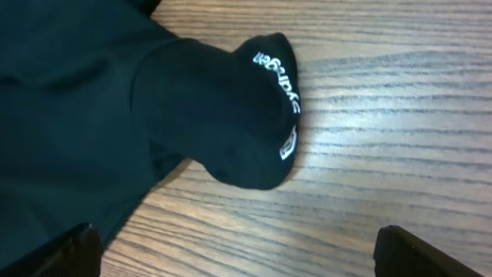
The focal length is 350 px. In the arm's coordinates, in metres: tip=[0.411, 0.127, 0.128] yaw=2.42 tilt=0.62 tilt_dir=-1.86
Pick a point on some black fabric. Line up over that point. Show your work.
Black fabric: pixel (61, 99)
Spot straight below the gripper: (298, 197)
Gap right in the image ≈ -0.183 m
Gap up in the image ≈ 0.069 m
Image right, in the arm's axes = (cos(yaw), sin(yaw)) = (cos(2.42), sin(2.42)) = (-0.751, 0.661)
Image up, in the arm's axes = (-sin(yaw), cos(yaw)) = (-0.661, -0.751)
Move = gap right × image right + gap up × image up = -0.183 × (-0.751, 0.661) + 0.069 × (-0.661, -0.751) = (0.092, -0.173) m
New position = tip + move = (0.411, 0.127) + (0.092, -0.173) = (0.503, -0.046) m
Length of the move = √(0.092² + (-0.173)²) = 0.196 m
Already lined up (within 0.02 m)? 0.196 ≥ 0.02, so no
